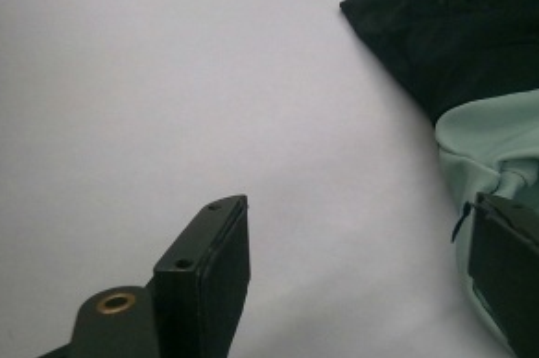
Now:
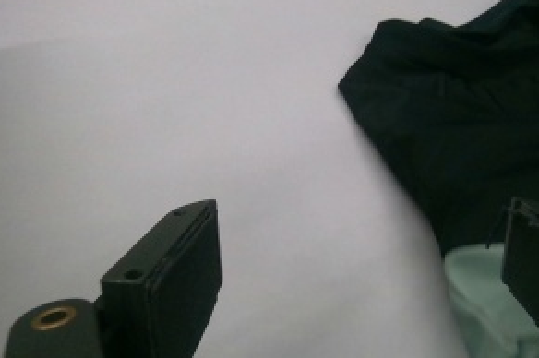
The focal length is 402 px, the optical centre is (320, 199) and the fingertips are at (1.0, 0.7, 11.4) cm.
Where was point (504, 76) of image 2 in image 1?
out of view
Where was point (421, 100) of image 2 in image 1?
[421, 6]
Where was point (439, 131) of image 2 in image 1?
[434, 21]
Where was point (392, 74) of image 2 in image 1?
out of view
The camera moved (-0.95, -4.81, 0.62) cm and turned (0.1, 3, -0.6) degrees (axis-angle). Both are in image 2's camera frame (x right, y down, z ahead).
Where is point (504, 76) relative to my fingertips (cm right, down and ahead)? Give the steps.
In image 1: out of view, so can't triangulate
Estimated depth ≈ 22.4 cm
Right of the camera ≈ 10.4 cm
Down from the camera ≈ -6.9 cm
Offset = (right, down, depth) - fingertips = (10.4, -6.9, 22.4) - (1.0, 0.7, 11.4) = (9.4, -7.6, 11.0) cm
Between the fingers? no
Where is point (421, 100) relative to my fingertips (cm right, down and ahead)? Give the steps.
In image 1: (421, 6)
Lens distortion: small
Corrected for the turn = (421, 6) rotated by (-0.1, -3, 0.6) degrees = (401, 10)
Parallax in y = 10 - 100 = -90 px
Pixels from centre = 10 - 199 = -189 px
Depth = (focal length × move down - pixels from centre × move ahead) / parallax = (402 × (-4.81) - (-189) × 0.62) / (-90) = (-1933.62 - (-117.18)) / (-90) = -1816.44 / (-90) = 20.2 cm
Right of the camera = (x - centre x) × depth / focal length = (421 - 320) × 20.2 / 402 = 5.1 cm
Down from the camera = (y - centre y) × depth / focal length = (100 - 199) × 20.2 / 402 = -5.0 cm
Offset = (right, down, depth) - fingertips = (5.1, -5.0, 20.2) - (1.0, 0.7, 11.4) = (4.1, -5.7, 8.8) cm
Between the fingers? no
